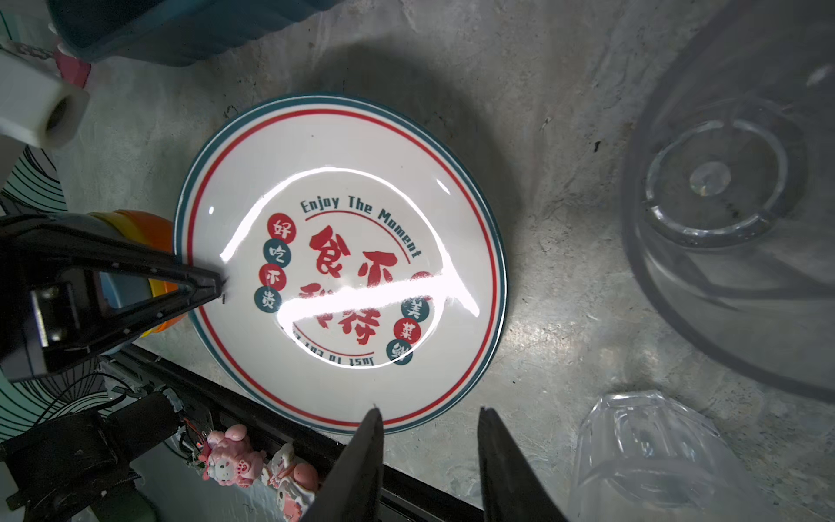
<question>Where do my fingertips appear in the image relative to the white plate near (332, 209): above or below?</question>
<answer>below</answer>
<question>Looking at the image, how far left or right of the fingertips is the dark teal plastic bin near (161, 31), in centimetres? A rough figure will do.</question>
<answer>left: 15</answer>
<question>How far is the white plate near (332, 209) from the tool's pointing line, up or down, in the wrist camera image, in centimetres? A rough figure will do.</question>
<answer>up: 3</answer>
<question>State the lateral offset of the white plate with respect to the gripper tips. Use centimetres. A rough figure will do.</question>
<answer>left: 5</answer>
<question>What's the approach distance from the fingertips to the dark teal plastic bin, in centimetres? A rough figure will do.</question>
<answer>15</answer>
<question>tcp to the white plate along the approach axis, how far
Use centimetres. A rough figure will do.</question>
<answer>10</answer>
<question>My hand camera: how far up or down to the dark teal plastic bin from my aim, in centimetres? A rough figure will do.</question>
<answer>up: 12</answer>
